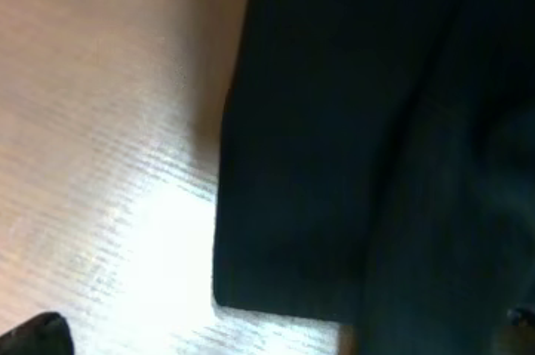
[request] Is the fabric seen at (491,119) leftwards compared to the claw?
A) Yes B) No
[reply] B
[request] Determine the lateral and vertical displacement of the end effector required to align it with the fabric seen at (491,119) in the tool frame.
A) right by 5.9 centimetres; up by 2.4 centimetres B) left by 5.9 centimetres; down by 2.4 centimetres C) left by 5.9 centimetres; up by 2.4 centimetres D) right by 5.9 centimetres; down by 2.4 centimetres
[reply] A
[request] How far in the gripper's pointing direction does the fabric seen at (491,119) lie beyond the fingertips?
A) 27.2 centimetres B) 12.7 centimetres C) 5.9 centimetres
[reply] C
